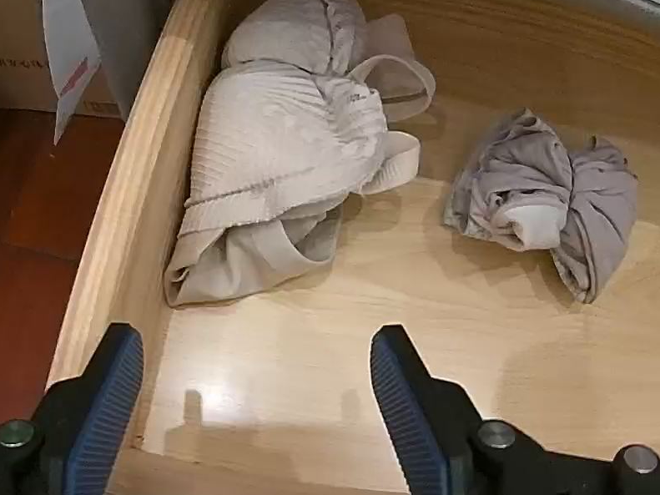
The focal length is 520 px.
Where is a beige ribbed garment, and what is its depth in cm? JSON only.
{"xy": [293, 133], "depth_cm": 19.4}
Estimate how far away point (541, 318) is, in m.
0.220
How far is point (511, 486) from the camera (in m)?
0.060
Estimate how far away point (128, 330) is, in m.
0.108
